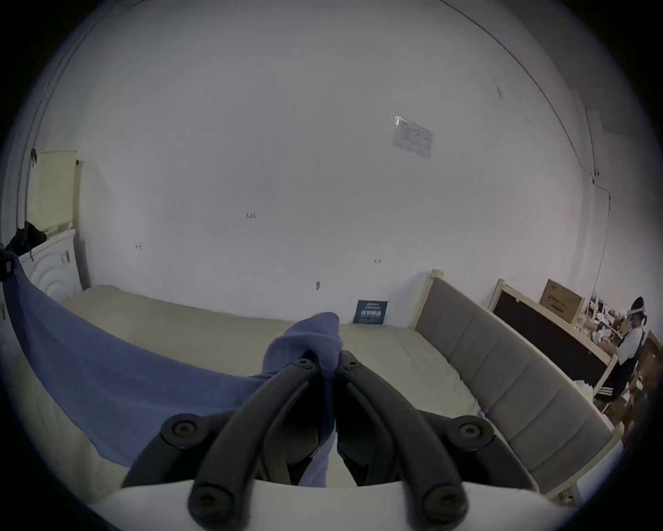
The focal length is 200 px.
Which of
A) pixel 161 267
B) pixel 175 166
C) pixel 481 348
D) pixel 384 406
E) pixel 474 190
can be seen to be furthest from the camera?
pixel 474 190

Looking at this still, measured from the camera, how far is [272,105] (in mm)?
622

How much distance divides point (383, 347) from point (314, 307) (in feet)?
1.265

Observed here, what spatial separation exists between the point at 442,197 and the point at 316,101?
76.6 cm

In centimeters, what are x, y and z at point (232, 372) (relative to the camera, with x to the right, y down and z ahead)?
(-32.8, 35.3, 53.5)

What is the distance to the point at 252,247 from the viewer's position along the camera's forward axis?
2.662 ft

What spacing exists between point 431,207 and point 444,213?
0.098 meters

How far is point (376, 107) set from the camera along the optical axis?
0.689m

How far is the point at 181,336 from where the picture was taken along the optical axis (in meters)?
0.606

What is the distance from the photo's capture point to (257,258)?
2.727 ft

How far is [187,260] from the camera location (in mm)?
767

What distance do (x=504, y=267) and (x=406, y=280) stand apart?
3.200ft

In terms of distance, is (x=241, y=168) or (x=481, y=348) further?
(x=241, y=168)

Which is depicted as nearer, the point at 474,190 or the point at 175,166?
the point at 175,166

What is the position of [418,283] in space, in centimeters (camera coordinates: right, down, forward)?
(48.2, 9.6, 102.1)

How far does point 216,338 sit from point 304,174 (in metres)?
0.760

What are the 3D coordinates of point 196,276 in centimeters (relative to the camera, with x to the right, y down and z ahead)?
(-65.1, 5.1, 80.0)

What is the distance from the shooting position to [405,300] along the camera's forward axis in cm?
104.3

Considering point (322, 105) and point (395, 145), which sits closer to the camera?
point (322, 105)

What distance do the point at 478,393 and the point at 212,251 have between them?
4.080 ft

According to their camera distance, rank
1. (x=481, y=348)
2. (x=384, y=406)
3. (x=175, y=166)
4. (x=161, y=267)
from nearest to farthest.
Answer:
1. (x=384, y=406)
2. (x=481, y=348)
3. (x=175, y=166)
4. (x=161, y=267)

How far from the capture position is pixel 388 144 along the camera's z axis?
0.758 meters

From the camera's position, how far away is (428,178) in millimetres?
840
